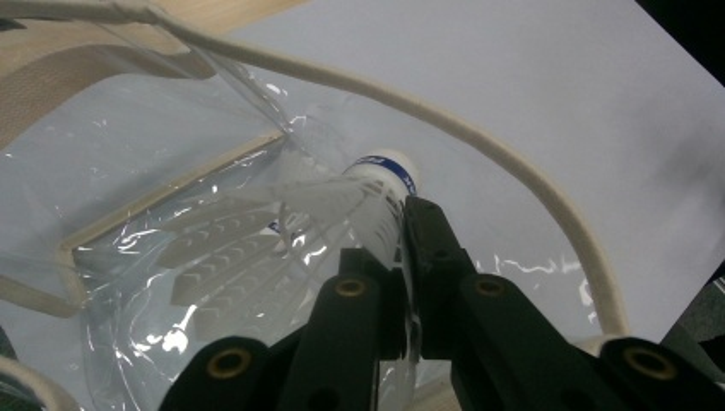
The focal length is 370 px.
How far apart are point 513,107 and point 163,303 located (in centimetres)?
40.0

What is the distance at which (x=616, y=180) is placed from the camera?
41.9 centimetres

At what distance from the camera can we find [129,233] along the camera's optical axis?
290 millimetres

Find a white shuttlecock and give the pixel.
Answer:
[342,213]

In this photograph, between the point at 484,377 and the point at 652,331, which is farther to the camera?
the point at 652,331

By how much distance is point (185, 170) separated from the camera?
1.039 feet

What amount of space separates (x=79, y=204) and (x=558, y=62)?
52.8 centimetres

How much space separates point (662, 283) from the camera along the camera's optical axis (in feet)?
1.267

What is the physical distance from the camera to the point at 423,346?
7.9 centimetres

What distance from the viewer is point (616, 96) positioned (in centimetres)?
46.3

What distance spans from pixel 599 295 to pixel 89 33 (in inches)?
9.84

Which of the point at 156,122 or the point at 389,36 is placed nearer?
the point at 156,122

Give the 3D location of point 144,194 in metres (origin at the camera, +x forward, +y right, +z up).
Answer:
(0.303, -0.179, 0.009)

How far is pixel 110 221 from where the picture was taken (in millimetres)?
289

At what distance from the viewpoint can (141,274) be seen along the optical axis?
285mm

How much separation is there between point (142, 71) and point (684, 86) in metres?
0.633

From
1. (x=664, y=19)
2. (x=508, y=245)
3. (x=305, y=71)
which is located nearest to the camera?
(x=305, y=71)

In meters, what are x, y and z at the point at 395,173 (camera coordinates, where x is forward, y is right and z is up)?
(0.145, 0.013, 0.012)
